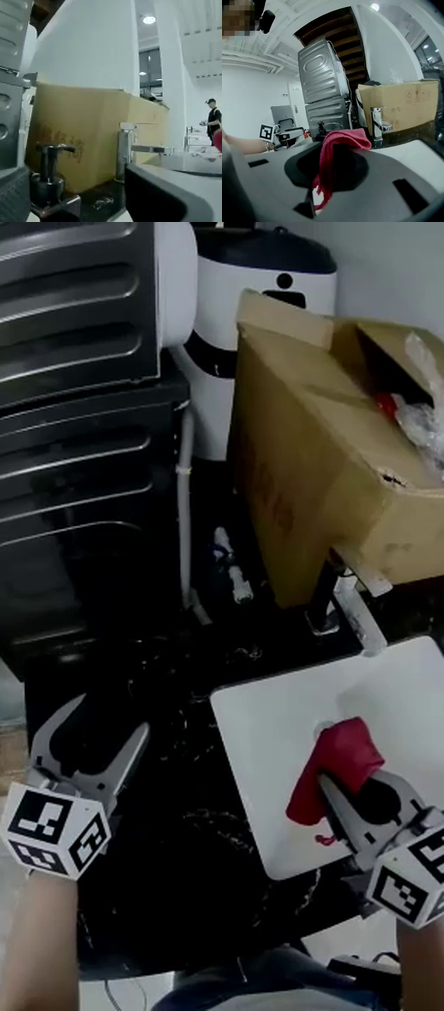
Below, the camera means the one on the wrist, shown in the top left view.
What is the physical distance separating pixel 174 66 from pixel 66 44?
1265mm

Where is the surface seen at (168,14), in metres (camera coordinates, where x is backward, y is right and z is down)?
(-1.849, 0.803, -1.228)

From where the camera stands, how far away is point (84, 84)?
4.430 feet

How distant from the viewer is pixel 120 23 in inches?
47.95

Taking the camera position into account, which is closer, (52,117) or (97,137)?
(97,137)

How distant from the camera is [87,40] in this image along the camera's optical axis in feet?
4.552

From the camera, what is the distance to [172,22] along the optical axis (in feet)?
5.980

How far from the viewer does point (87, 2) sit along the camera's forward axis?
1423 millimetres

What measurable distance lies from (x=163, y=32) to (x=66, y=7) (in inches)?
49.46

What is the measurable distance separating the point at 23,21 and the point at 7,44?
0.114 meters

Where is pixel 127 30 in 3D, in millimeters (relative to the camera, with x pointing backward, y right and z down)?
(-1179, 152, -638)

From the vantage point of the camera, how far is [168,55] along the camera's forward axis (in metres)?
1.830

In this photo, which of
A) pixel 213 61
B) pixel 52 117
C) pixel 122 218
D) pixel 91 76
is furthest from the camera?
pixel 213 61

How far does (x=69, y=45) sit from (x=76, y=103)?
1178 mm

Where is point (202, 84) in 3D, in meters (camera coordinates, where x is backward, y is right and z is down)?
(-4.801, 2.947, -0.796)

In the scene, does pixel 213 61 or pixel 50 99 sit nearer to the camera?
pixel 50 99

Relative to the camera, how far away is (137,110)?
0.566 meters

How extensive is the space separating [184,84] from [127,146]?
1.649m

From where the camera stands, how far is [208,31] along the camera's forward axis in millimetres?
2995

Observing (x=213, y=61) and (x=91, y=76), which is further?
(x=213, y=61)

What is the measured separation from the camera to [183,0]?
215.1cm

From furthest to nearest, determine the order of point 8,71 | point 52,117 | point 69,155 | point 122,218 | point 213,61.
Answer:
point 213,61, point 52,117, point 69,155, point 8,71, point 122,218

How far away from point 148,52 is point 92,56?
3262 mm
